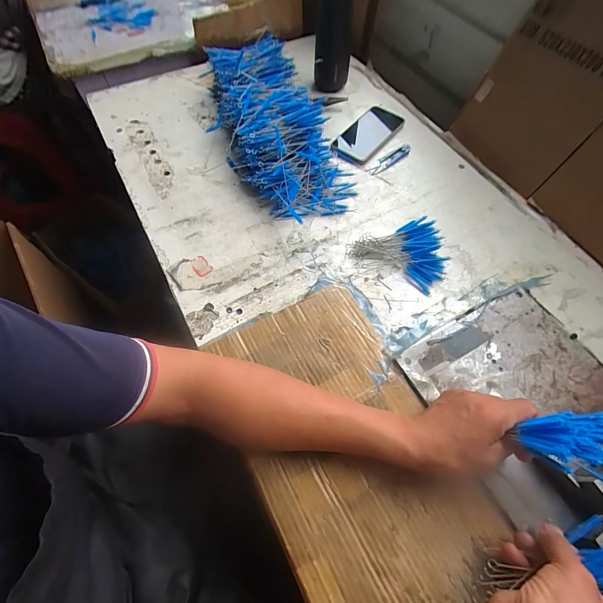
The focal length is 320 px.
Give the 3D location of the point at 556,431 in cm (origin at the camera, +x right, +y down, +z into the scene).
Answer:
(22.0, 11.2, 27.5)

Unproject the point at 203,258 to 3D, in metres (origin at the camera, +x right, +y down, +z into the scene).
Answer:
(-0.149, -0.065, 0.488)

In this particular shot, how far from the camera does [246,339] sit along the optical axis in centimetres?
42.5

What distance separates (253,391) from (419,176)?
0.493 m

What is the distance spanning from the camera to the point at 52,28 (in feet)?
2.460

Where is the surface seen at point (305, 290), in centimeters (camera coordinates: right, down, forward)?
(0.6, -1.5, 46.4)

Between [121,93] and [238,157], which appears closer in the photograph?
[238,157]

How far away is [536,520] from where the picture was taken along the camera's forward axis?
0.334 m

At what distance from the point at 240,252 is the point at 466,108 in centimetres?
54.0

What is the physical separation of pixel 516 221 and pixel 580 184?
114mm

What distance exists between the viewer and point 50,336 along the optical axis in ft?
0.815

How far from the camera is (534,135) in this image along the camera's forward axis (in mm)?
641

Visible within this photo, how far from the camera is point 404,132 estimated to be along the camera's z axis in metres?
0.644

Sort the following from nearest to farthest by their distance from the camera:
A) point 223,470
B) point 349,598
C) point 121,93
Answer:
point 349,598
point 223,470
point 121,93

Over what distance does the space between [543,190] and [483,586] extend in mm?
582

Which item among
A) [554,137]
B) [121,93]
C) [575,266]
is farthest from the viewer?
[121,93]

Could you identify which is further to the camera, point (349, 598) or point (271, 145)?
point (271, 145)

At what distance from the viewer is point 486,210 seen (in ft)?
1.826

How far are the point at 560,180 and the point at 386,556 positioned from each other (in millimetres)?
615

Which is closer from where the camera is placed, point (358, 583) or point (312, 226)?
point (358, 583)

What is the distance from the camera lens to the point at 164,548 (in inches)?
14.56

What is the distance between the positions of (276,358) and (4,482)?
0.266m

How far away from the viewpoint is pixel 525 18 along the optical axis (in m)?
0.537
